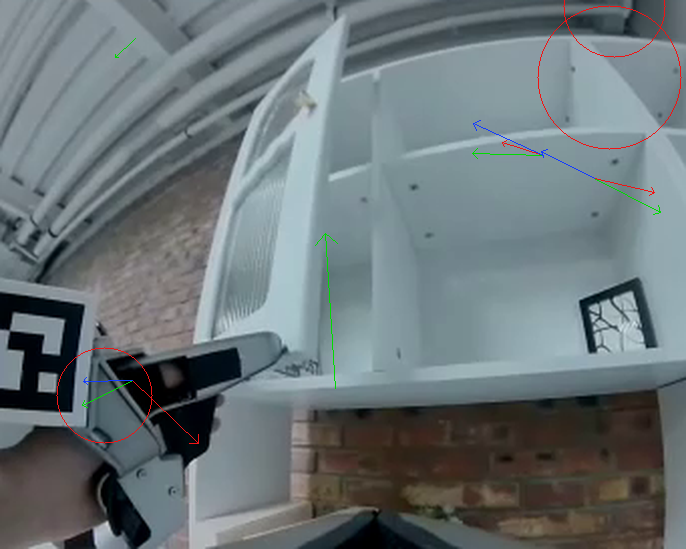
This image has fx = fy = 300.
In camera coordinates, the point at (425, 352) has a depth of 52.8cm.
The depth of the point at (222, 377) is 17.8cm.
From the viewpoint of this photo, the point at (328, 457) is 56.3cm away.
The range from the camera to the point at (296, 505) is 44.8cm.
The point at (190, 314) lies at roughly 98.0cm from the camera.
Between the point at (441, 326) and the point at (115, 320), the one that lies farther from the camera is the point at (115, 320).
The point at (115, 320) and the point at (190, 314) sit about 57.8cm from each other.
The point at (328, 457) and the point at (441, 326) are 36.4cm apart.
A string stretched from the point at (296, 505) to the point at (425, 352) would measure 37.6cm.
